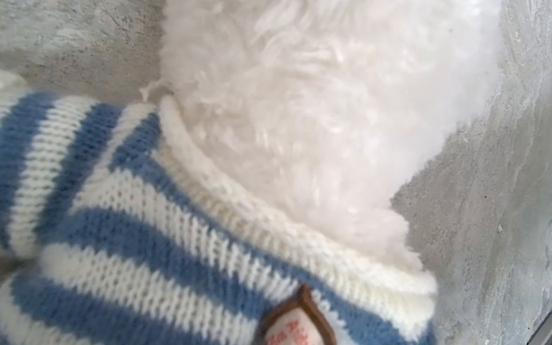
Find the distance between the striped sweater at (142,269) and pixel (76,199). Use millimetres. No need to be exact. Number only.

22

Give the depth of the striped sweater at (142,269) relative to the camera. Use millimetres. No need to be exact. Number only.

79

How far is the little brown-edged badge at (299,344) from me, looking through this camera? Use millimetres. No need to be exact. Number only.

82

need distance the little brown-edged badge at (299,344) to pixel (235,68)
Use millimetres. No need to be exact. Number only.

59

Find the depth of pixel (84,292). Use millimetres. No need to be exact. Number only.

78

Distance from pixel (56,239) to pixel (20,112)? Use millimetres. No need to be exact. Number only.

28

